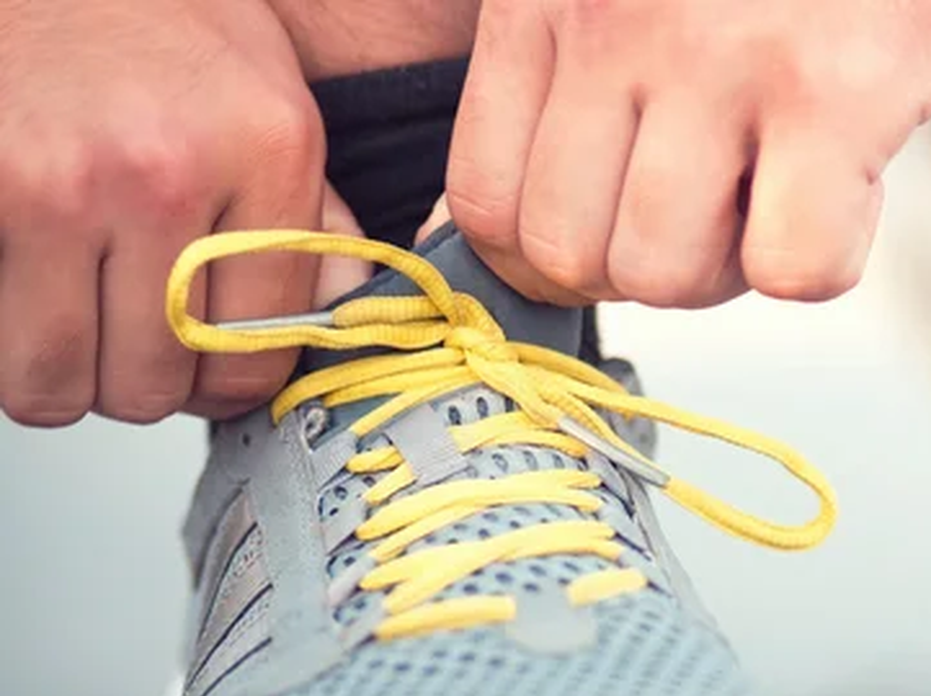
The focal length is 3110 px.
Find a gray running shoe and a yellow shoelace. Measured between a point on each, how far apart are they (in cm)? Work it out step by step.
Gray running shoe: at (457, 648), depth ≈ 53.9 cm
Yellow shoelace: at (452, 367), depth ≈ 59.8 cm
Difference in the image plane ≈ 5.2 cm
Depth difference = 59.8 − 53.9 = 5.9 cm
Total distance = √(difference in the image plane² + depth difference²) = √(5.2² + 5.9²) = 7.9 cm
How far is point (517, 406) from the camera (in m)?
0.595
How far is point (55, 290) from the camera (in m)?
0.594
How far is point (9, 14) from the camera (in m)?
0.610
